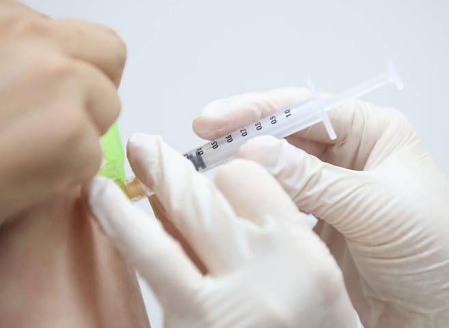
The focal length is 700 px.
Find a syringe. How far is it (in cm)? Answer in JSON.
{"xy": [274, 126], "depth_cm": 24.6}
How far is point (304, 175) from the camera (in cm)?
24.0
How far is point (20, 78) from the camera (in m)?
0.168
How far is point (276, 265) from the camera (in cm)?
19.1
